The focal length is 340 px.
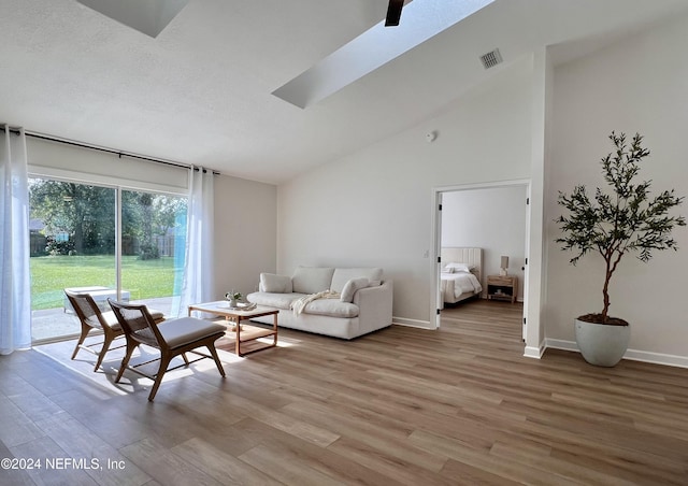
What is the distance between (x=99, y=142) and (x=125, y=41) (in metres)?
1.98

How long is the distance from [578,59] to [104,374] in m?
5.99

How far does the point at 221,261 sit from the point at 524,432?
16.1ft

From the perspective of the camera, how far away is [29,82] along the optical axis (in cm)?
300

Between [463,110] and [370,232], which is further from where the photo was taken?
[370,232]

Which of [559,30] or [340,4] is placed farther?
[559,30]

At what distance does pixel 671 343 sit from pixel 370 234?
3749 mm

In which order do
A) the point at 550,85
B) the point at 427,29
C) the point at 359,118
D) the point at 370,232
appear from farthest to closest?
the point at 370,232
the point at 359,118
the point at 550,85
the point at 427,29

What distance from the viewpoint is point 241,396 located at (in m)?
2.70

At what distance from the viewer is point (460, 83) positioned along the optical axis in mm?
4230

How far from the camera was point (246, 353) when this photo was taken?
3779 millimetres

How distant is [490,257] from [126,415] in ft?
24.3

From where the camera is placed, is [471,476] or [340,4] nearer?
[471,476]

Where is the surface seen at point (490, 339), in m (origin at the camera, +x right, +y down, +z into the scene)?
(1.89, 1.24, 4.41)

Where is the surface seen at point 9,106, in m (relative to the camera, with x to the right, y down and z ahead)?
(-3.21, -1.30, 3.28)

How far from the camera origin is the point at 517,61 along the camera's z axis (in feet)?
13.1

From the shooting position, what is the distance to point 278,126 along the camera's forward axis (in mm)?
4516

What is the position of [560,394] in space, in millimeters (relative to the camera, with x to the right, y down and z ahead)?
(1757, 1225, 2779)

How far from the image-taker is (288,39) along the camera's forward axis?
9.78 ft

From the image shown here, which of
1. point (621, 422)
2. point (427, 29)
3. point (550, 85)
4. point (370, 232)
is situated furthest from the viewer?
point (370, 232)

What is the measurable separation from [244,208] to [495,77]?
171 inches

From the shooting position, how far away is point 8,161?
3.55m

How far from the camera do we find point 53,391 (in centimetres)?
272
